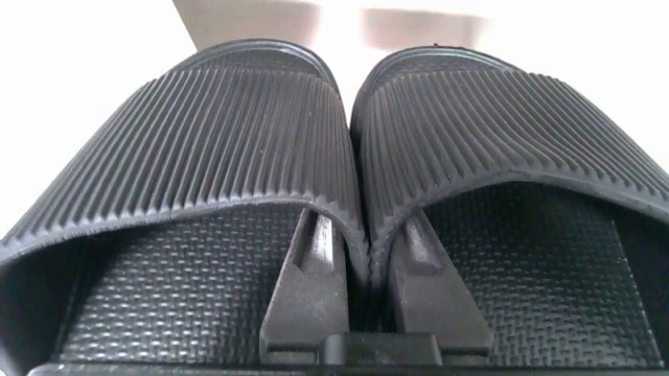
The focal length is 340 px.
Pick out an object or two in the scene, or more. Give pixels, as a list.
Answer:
- slippers (209, 146)

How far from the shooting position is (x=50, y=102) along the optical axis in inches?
10.45
